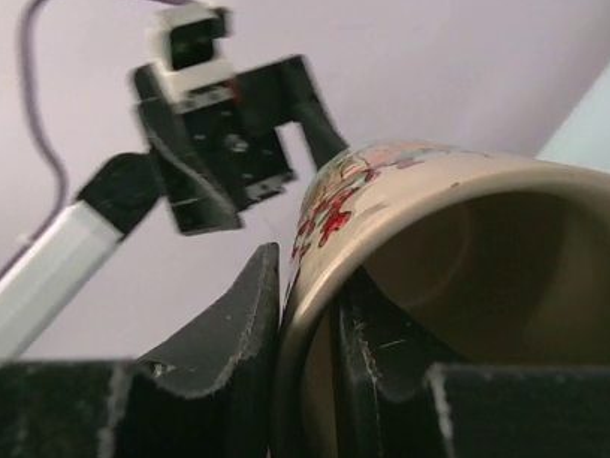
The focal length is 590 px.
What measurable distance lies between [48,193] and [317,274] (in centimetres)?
79.7

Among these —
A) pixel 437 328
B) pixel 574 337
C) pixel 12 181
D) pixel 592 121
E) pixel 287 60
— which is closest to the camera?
pixel 574 337

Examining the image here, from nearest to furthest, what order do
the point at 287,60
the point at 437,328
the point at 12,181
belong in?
the point at 437,328 → the point at 287,60 → the point at 12,181

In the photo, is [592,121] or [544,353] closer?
[544,353]

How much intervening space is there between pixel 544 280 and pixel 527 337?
0.02 metres

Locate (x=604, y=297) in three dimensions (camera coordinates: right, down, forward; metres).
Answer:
(0.073, 0.017, 0.143)

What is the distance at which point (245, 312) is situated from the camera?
0.324 feet

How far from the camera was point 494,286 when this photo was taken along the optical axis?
0.605 ft

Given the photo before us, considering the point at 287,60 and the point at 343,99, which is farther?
the point at 343,99

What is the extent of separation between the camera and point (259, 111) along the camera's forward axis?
45.9cm

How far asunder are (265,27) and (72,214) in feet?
1.34

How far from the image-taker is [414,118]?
83.5 centimetres

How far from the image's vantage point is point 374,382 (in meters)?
0.07

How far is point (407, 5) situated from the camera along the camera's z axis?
31.10 inches

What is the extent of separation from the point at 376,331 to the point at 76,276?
1.558 ft

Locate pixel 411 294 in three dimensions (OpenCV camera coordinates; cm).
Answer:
(3.7, 2.2, 20.1)

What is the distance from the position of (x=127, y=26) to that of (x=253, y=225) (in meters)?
0.32

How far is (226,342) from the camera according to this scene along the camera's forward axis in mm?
87

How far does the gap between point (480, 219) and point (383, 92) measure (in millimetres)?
660

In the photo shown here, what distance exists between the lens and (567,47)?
82.8cm

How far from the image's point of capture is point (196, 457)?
0.05 meters

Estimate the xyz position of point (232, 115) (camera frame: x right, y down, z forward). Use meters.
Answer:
(-0.057, -0.089, 0.457)

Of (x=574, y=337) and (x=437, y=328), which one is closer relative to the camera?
(x=574, y=337)
